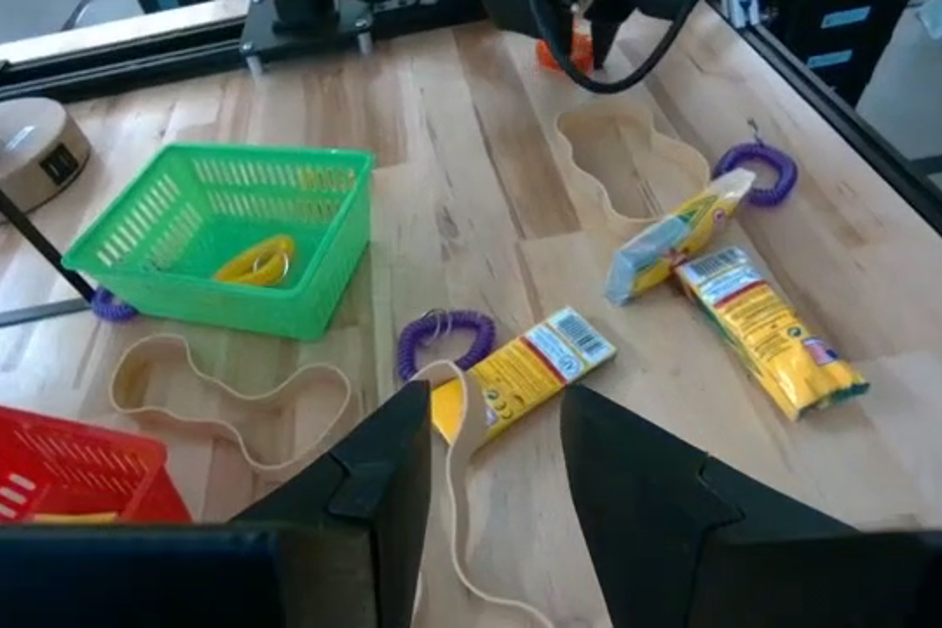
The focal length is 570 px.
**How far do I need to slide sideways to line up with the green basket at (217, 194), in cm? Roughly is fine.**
17 cm to the left

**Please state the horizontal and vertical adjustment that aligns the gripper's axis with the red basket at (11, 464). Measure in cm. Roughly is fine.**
22 cm to the left / 10 cm down

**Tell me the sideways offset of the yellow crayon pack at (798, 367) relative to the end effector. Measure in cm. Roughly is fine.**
14 cm to the right

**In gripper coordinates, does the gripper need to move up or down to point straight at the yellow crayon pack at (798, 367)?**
down

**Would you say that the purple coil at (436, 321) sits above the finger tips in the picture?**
yes

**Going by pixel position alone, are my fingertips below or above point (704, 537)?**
above

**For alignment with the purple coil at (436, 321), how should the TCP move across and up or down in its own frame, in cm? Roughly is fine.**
1 cm to the left / 5 cm down

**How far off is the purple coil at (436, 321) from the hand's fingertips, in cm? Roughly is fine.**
roughly 21 cm

